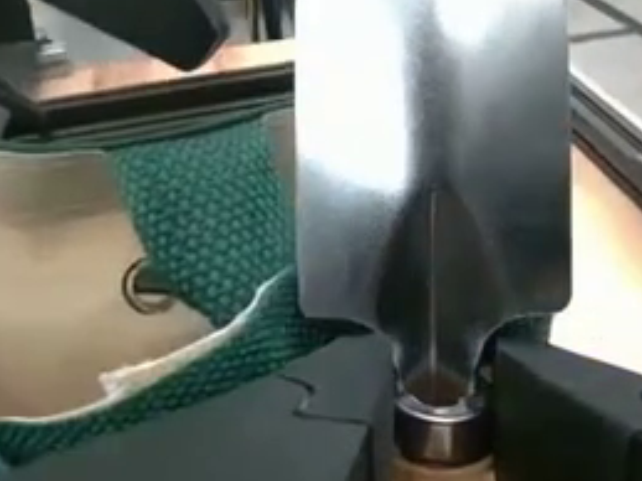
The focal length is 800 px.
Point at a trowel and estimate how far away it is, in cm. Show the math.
Location: (432, 26)
Endpoints: (298, 226), (568, 226)
Apparent span = 568 − 298 = 270 px
Real span ≈ 3.4 cm
Depth = focal length × real span / apparent span = 800 × 3.4 / 270 = 10.1 cm
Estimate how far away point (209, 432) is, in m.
0.057
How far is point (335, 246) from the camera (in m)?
0.101
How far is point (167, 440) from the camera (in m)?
0.054
